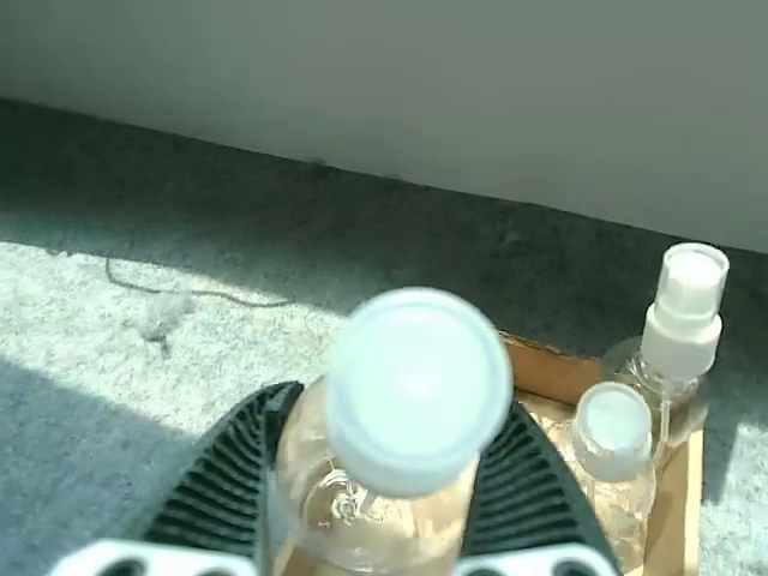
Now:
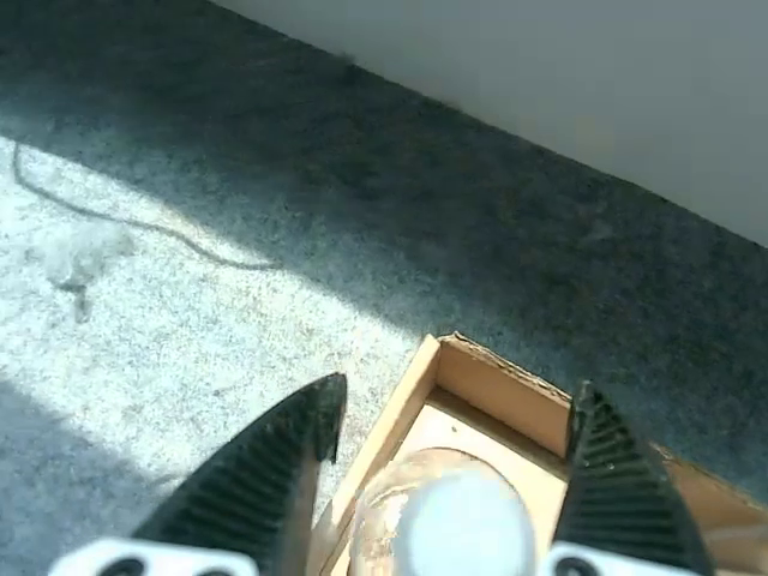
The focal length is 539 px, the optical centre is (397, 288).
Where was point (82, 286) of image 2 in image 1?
[163, 336]
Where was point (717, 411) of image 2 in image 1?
[613, 337]
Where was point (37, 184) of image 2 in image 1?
[124, 280]
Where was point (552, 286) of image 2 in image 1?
[484, 279]
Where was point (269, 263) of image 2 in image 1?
[286, 300]
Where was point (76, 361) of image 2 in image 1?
[166, 383]
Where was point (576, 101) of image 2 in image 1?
[474, 156]
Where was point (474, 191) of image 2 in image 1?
[420, 229]
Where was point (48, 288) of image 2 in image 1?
[141, 342]
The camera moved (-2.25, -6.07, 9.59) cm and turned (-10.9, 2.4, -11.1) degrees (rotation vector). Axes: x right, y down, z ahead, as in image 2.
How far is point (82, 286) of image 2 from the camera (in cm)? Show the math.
Same point in image 1: (163, 336)
Lens distortion: small
Without the rotation = (163, 336) rotated by (10.9, -2.4, 11.1) degrees = (138, 184)
Disparity in y = 184 − 286 = -102 px
Pixels from centre = 184 − 288 = -104 px
Depth = (focal length × move down − pixels from centre × move ahead) ÷ disparity = (539 × (-6.07) − (-104) × 9.59) ÷ (-102) = (-3271.73 − (-997.36)) ÷ (-102) = -2274.37 ÷ (-102) = 22.3 cm
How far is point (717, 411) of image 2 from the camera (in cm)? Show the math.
Same point in image 1: (613, 337)
Lens distortion: small
Without the rotation = (613, 337) rotated by (10.9, -2.4, 11.1) degrees = (583, 273)
Disparity in y = 273 − 411 = -138 px
Pixels from centre = 273 − 288 = -15 px
Depth = (focal length × move down − pixels from centre × move ahead) ÷ disparity = (539 × (-6.07) − (-15) × 9.59) ÷ (-138) = (-3271.73 − (-143.85)) ÷ (-138) = -3127.88 ÷ (-138) = 22.7 cm
